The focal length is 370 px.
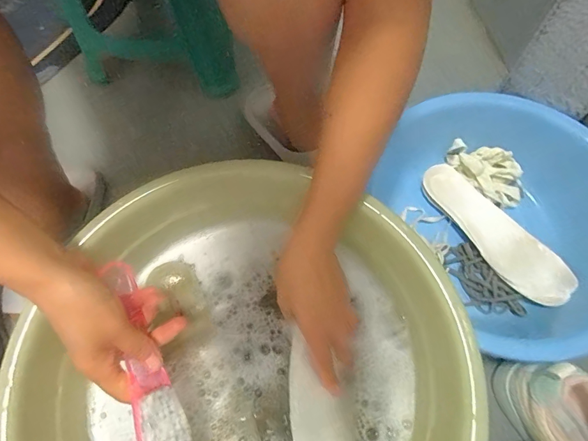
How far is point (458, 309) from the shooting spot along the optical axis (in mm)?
340

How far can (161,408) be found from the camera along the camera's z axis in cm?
30.1

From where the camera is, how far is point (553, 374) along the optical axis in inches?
15.20

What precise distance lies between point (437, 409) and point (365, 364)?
8.1 cm

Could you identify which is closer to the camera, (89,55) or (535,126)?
(535,126)

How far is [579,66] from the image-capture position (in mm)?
451

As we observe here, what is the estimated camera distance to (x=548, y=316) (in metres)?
0.476

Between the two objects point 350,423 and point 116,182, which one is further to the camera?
point 116,182

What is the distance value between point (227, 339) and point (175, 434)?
0.112 metres

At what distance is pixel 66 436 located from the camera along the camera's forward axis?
332 mm

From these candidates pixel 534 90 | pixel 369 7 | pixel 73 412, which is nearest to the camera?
pixel 369 7

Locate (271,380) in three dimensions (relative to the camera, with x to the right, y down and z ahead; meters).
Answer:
(-0.024, 0.167, 0.383)

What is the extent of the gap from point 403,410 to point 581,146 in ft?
1.335

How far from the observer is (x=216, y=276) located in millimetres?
431

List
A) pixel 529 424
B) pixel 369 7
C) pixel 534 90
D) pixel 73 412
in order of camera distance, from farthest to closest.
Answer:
pixel 534 90 > pixel 529 424 > pixel 73 412 > pixel 369 7

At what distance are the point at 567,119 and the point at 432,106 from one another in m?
0.166

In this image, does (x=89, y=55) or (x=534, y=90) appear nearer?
(x=534, y=90)

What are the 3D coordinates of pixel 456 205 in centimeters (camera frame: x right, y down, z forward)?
(22.9, -2.1, 53.3)

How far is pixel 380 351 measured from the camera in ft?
1.307

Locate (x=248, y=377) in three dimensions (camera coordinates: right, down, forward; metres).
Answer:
(-0.049, 0.165, 0.384)

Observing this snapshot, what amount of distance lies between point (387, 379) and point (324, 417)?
76 millimetres

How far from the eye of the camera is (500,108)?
0.522 metres

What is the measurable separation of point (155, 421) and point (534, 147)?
566mm
